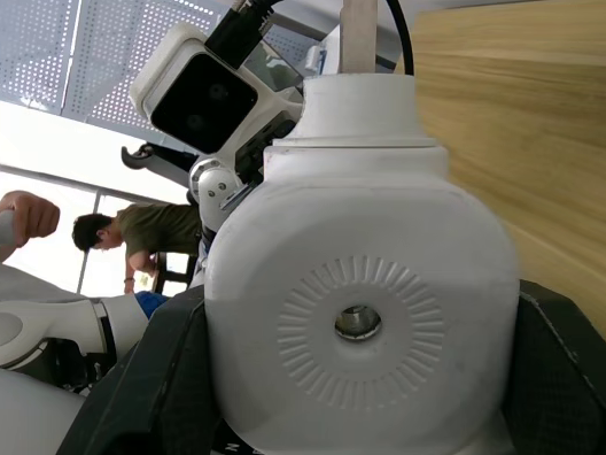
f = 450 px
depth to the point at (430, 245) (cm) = 7.4
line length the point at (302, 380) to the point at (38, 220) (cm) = 79.7
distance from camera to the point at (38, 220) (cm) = 74.6
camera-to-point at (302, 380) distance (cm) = 8.0
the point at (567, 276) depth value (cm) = 30.2
